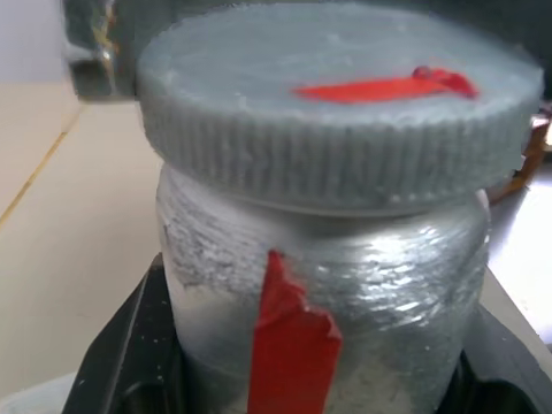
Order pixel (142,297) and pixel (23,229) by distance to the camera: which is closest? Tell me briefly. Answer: Pixel (142,297), it seems.
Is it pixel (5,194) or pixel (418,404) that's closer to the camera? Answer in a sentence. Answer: It's pixel (418,404).
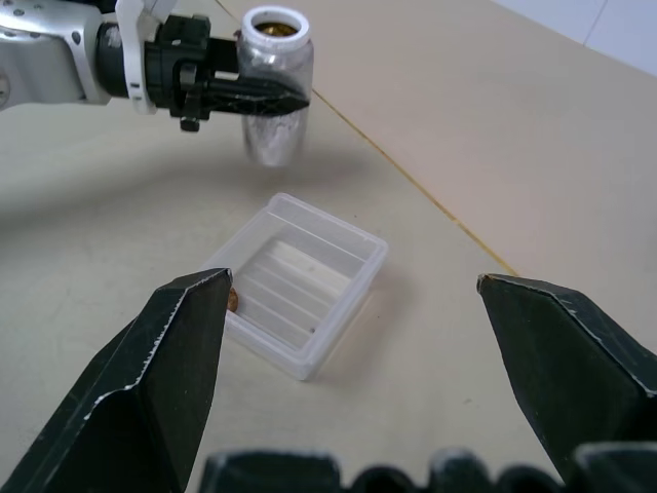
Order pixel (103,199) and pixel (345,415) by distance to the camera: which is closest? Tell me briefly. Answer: Pixel (345,415), it seems.
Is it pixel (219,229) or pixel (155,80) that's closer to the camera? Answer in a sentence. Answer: It's pixel (155,80).
